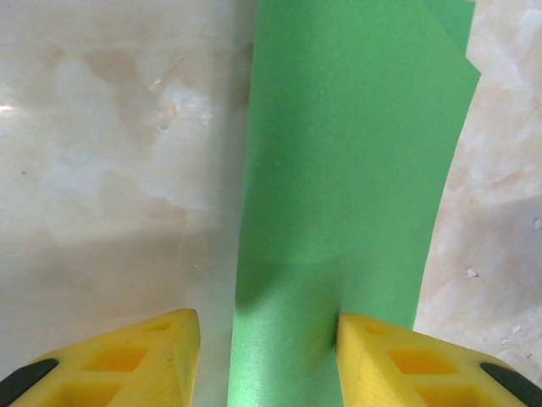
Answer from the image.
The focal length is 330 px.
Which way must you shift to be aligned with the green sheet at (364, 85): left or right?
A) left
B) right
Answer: B)
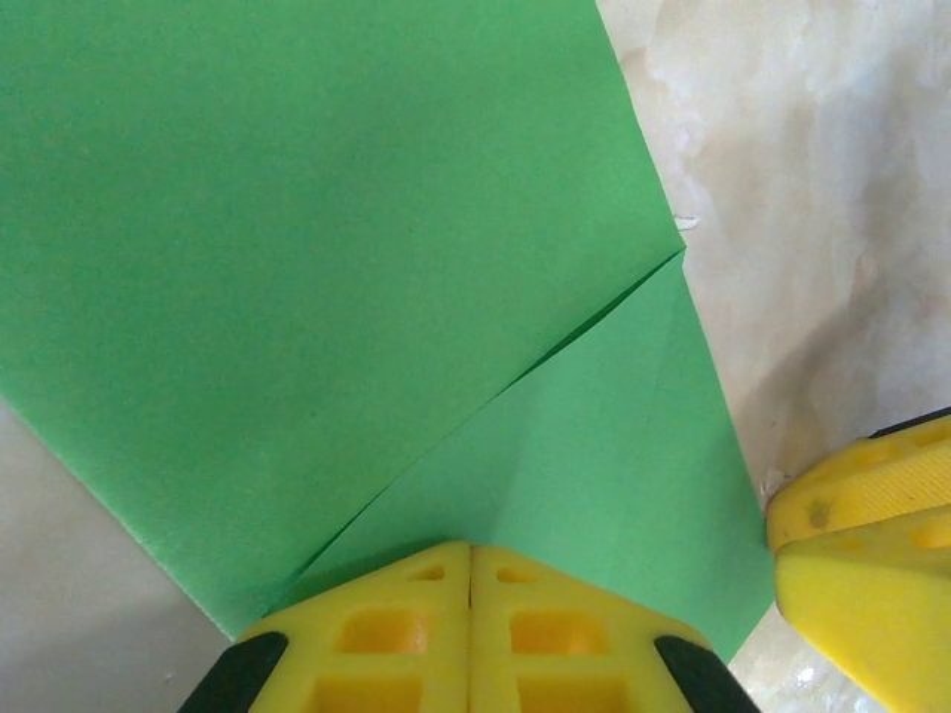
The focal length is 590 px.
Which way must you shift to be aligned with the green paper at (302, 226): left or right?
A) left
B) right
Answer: A)
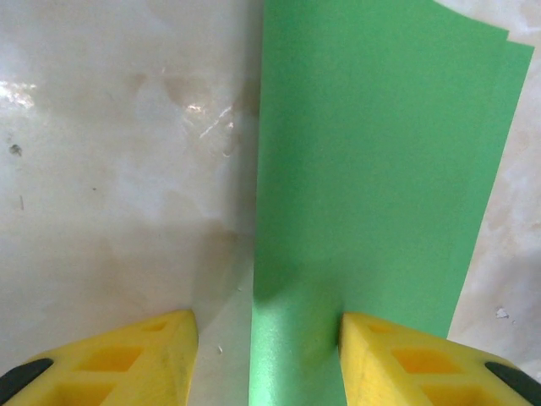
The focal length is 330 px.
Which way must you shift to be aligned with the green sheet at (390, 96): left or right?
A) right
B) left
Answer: A)
